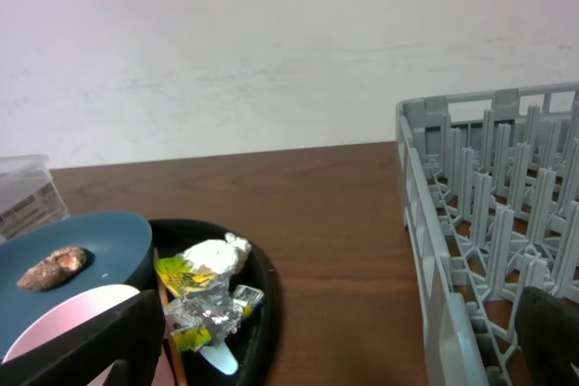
> Suppose the light blue bowl at (x=113, y=234) gets nudged to the left in the picture; would it end up more centred?
(A) yes (B) no
(B)
> Which direction, right or left, would a camera pan that heads away from the light blue bowl at (x=113, y=234)?
(A) right (B) left
(A)
